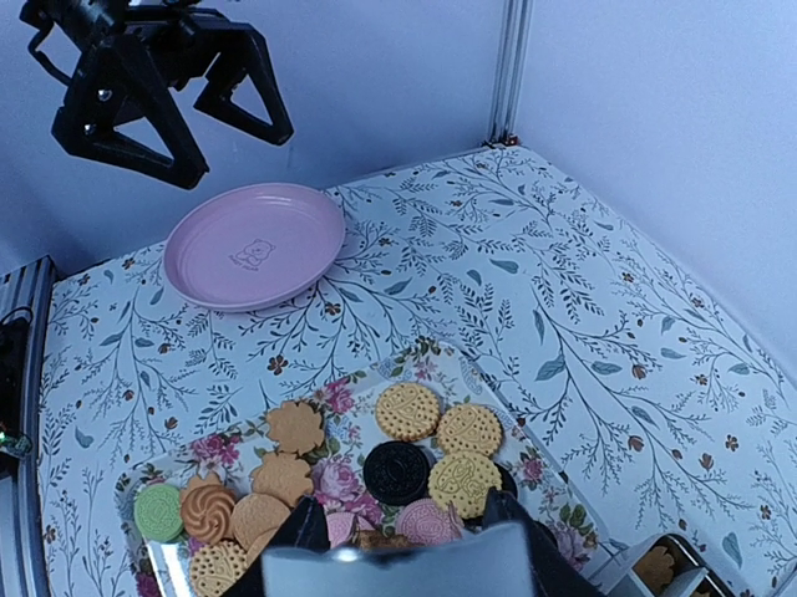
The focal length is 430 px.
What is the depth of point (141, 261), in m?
0.431
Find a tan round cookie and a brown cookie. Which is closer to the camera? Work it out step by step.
Tan round cookie: at (407, 407), depth: about 30.6 cm
Brown cookie: at (283, 475), depth: about 26.3 cm
Depths: 26.3 < 30.6
Answer: brown cookie
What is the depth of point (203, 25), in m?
0.188
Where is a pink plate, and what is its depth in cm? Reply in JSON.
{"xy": [258, 243], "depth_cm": 44.3}
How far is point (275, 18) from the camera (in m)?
0.407
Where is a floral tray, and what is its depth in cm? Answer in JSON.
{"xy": [432, 363], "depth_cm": 34.7}
